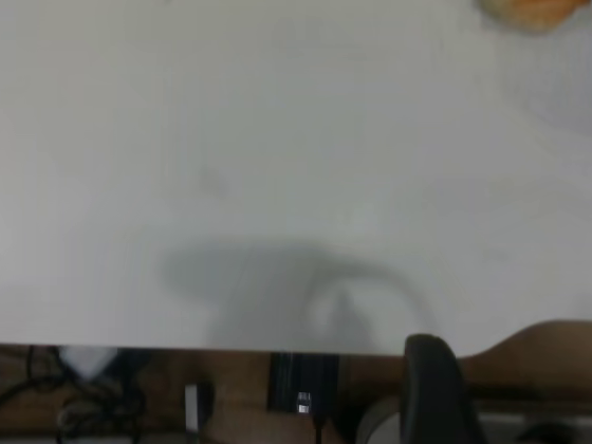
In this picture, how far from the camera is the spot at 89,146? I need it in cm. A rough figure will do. 38 centimetres or so.
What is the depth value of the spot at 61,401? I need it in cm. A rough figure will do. 117 centimetres or so.
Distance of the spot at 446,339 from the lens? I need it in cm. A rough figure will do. About 38 centimetres from the camera.
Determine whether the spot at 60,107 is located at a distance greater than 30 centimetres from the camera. yes
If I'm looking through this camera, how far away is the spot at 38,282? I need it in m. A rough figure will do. About 0.38 metres.
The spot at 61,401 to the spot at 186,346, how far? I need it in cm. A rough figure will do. ~91 centimetres
